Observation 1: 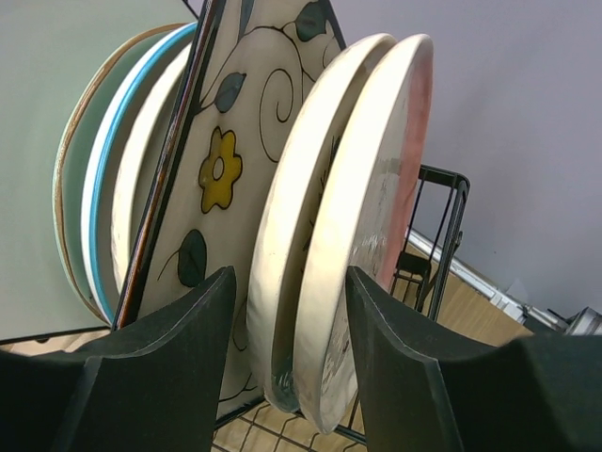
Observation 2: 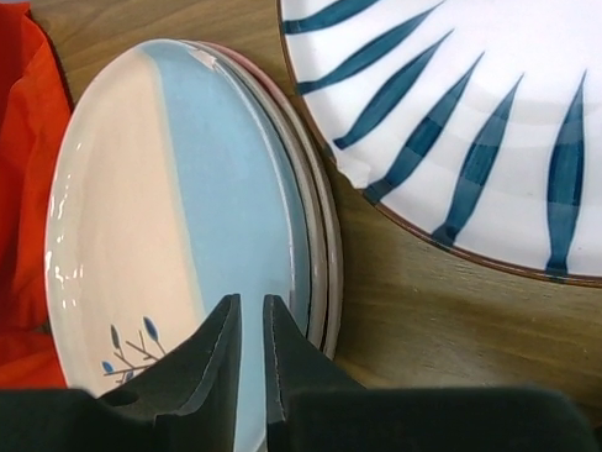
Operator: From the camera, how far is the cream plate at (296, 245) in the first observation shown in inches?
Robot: The camera is 4.9 inches from the cream plate at (296, 245) in the first observation shown.
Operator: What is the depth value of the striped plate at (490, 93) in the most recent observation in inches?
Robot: I'd say 5.6 inches.
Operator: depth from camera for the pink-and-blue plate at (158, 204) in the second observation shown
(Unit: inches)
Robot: About 8.9 inches from the camera.
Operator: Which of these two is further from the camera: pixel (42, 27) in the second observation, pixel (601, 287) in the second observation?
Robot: pixel (42, 27) in the second observation
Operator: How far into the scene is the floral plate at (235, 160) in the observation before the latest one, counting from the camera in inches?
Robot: The camera is 6.1 inches from the floral plate at (235, 160) in the observation before the latest one.
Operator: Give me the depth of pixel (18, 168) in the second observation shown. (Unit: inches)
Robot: The depth is 13.4 inches.
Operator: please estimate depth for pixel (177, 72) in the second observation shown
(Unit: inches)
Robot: It's roughly 8.1 inches from the lens.
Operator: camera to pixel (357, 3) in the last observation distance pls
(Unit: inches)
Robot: Approximately 6.6 inches.
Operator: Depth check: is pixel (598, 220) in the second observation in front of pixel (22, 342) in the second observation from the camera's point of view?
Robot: yep
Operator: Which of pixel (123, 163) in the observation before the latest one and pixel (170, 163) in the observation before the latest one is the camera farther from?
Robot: Pixel (123, 163) in the observation before the latest one, it's more distant.
